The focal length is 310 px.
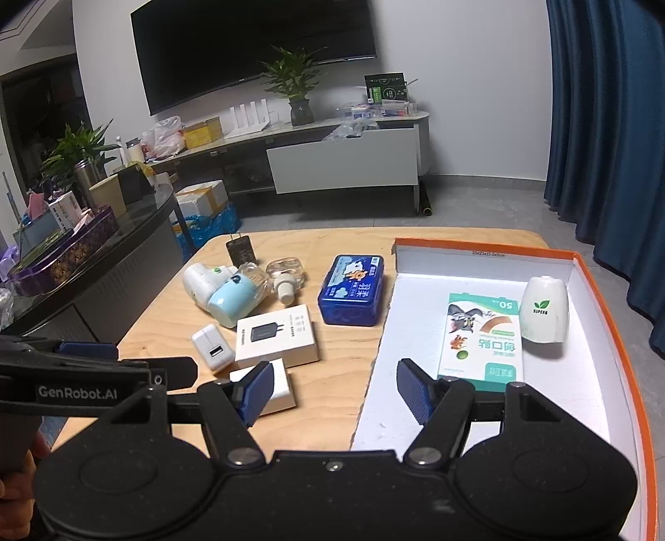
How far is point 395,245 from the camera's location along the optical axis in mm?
351

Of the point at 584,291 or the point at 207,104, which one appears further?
the point at 207,104

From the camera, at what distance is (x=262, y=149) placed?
4.612 ft

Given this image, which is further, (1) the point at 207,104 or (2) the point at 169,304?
(1) the point at 207,104

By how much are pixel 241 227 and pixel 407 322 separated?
58.79 inches

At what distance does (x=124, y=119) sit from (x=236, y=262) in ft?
7.478

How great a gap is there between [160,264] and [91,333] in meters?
0.259

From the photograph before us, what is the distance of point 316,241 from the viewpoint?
1.555ft

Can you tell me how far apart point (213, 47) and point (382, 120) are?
1.089m

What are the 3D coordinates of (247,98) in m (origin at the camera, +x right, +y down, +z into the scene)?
(-0.520, -1.134, 1.496)

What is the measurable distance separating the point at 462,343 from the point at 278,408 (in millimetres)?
158

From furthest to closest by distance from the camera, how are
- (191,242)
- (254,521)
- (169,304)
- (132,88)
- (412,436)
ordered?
(132,88)
(191,242)
(169,304)
(412,436)
(254,521)

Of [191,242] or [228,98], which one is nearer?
[191,242]

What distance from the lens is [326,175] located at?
1.255m

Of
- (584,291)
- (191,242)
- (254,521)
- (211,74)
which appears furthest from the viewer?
(211,74)

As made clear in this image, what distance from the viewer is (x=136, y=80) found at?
144.7 centimetres

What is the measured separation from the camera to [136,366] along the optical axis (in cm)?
10.5

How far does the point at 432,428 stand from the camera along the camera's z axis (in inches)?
2.63

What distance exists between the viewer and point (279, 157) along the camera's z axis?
1.237 meters

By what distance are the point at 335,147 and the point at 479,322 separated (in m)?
1.112

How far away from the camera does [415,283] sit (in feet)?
1.158

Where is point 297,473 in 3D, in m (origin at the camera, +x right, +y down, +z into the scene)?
(-0.007, 0.034, 0.052)

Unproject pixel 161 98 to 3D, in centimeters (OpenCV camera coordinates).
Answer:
(-111.1, -124.5, 145.4)
